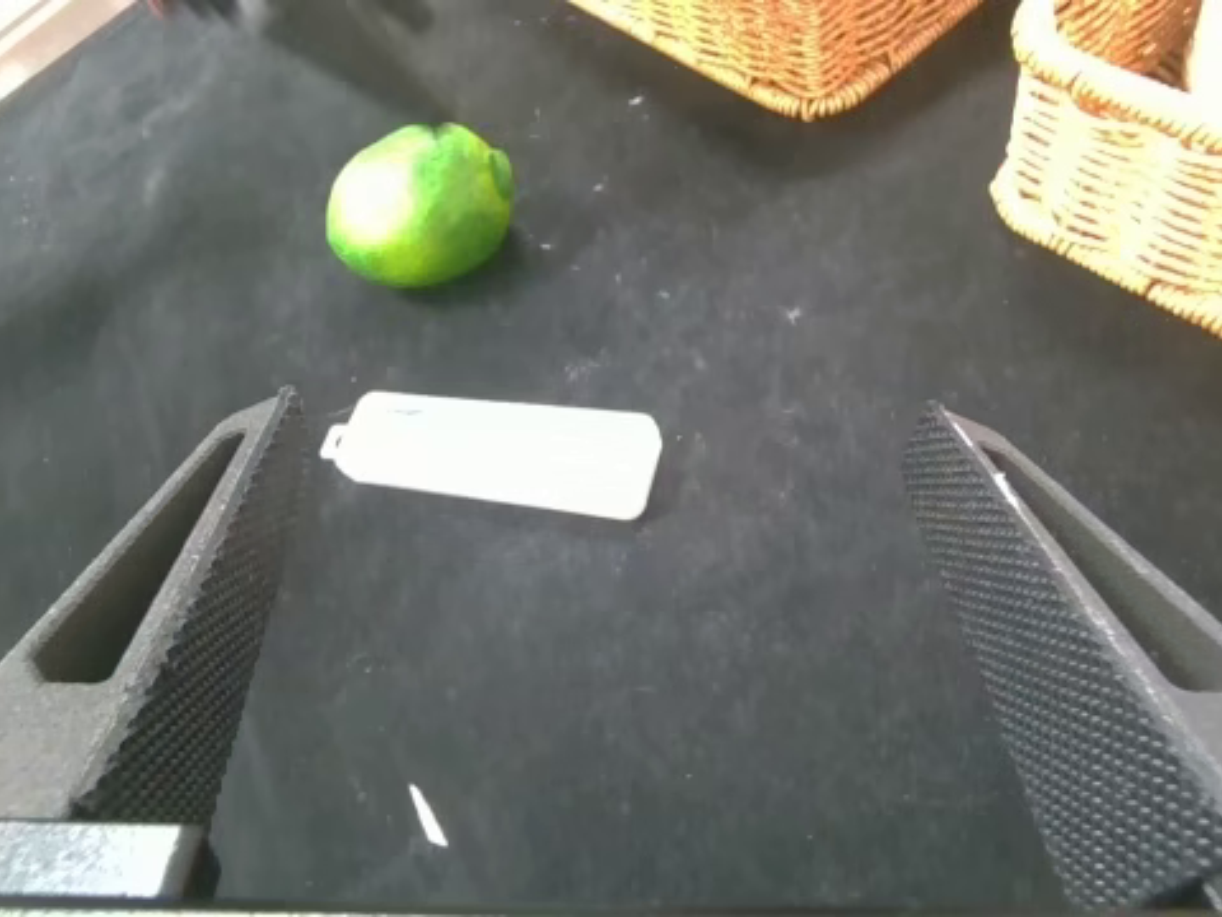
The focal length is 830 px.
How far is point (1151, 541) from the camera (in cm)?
22.4
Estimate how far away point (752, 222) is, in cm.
33.0
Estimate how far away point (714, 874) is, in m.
0.22
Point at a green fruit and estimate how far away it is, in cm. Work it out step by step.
Position in the image: (416, 220)
Opposite edges: (329, 206), (510, 206)
Span in pixels = 510 − 329 = 181 px
Actual span ≈ 7.5 cm
Distance from the camera = focal length × actual span / span in pixels = 830 × 7.5 / 181 = 34.4 cm
